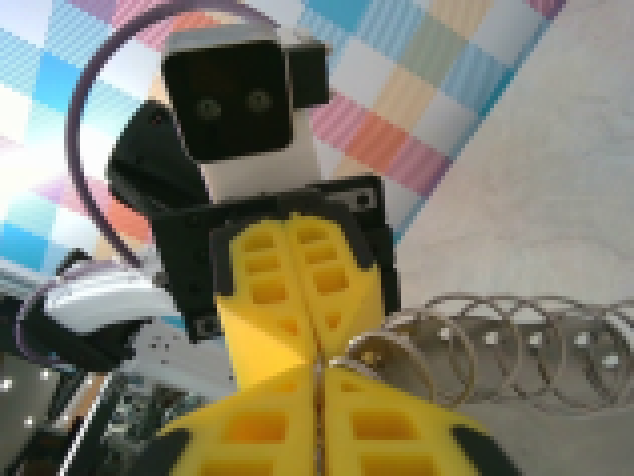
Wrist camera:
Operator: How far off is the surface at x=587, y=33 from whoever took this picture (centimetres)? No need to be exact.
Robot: ~49 centimeters.
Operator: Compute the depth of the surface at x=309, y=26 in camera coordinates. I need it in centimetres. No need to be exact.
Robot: ~63 centimeters.
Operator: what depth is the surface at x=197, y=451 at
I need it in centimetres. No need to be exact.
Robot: ~6 centimeters.
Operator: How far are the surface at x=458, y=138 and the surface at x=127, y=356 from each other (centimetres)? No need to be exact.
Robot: ~64 centimeters.
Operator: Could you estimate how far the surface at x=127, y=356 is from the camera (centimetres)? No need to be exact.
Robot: ~45 centimeters.
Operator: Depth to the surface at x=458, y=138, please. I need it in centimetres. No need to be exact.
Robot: ~71 centimeters.
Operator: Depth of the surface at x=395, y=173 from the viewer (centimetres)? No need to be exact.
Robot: ~74 centimeters.
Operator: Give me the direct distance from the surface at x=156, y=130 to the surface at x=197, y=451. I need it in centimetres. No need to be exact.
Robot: ~20 centimeters.
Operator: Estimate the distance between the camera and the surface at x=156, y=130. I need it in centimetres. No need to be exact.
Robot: ~22 centimeters.
